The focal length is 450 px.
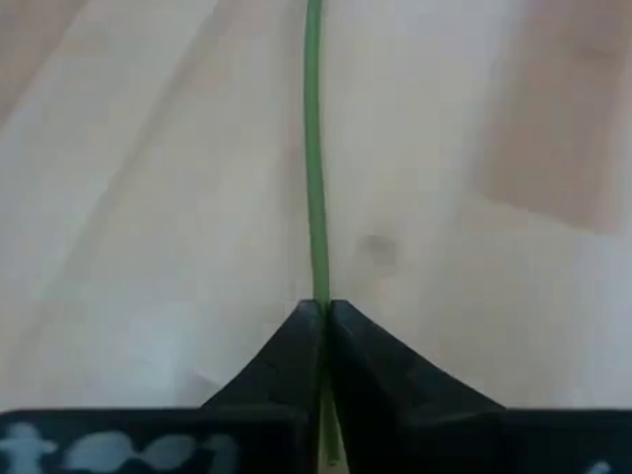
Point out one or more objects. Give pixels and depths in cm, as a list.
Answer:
- stem (316, 199): 12.6 cm

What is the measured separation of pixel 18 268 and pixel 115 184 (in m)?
0.04

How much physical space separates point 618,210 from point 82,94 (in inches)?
6.38

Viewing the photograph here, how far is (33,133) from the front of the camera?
0.13 m

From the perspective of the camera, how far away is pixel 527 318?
0.12 meters

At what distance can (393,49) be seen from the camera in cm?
14.5

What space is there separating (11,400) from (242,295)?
6.4cm

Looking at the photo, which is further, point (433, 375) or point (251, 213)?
point (251, 213)

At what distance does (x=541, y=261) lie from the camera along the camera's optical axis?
0.398ft

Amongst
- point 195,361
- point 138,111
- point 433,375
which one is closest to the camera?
point 433,375

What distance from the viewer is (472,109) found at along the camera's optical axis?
0.14 meters

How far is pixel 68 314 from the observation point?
0.374 ft

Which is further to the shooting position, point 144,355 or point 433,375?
point 144,355

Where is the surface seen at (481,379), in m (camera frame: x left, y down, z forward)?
(-0.040, 0.035, 0.111)

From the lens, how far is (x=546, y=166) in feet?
0.43

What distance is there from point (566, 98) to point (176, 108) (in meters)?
0.12

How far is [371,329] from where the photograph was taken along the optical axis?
88mm

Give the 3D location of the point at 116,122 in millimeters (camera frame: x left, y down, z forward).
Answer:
(62, -35, 135)
